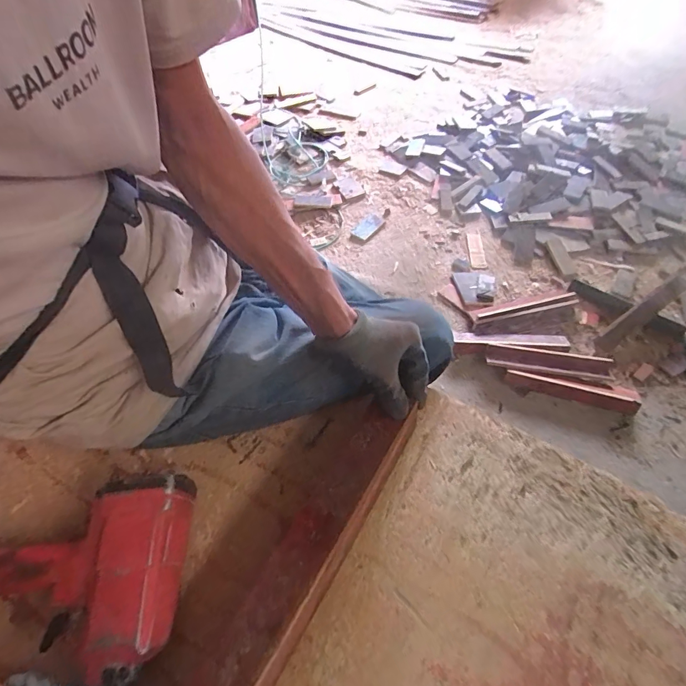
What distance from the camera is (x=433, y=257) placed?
5.571 ft

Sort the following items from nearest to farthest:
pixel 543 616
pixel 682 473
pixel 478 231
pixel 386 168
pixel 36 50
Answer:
pixel 36 50 → pixel 543 616 → pixel 682 473 → pixel 478 231 → pixel 386 168

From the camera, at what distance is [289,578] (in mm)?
360

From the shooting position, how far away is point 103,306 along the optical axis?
35.2 cm

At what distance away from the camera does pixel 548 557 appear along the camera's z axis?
16.60 inches

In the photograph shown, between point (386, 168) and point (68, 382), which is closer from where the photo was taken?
point (68, 382)

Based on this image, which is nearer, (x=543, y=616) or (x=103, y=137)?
(x=103, y=137)

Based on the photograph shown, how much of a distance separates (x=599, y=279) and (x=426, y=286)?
740 millimetres

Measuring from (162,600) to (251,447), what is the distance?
0.18m

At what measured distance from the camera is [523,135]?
7.341 ft

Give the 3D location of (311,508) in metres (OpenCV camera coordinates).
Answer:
(-0.031, 0.167, 0.401)

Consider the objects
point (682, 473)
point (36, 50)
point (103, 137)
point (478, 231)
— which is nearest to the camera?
point (36, 50)

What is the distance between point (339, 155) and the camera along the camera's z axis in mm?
2227

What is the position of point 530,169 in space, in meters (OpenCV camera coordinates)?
(0.952, -0.877, 2.009)

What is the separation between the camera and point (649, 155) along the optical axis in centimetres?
213.5

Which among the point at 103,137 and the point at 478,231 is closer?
the point at 103,137

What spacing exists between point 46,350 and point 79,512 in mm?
227

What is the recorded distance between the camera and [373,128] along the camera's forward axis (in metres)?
2.54

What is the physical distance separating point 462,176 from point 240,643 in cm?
214.8

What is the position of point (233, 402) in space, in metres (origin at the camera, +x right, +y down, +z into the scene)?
(-0.122, 0.066, 0.442)

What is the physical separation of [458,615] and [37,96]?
51.4cm

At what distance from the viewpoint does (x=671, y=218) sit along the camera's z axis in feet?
6.37

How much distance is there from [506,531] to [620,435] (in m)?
1.01
